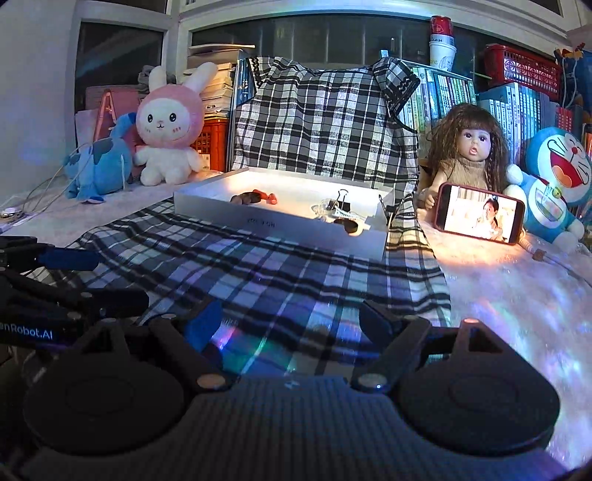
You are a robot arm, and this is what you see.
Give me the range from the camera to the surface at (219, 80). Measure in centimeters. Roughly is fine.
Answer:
56 cm
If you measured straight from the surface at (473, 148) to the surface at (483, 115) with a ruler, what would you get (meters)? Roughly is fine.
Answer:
0.07 m
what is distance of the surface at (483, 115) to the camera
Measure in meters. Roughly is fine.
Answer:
0.36 m
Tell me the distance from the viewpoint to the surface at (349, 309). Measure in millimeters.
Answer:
219 mm
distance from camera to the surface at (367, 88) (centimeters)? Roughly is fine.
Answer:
50 cm
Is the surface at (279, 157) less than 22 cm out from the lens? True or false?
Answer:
false
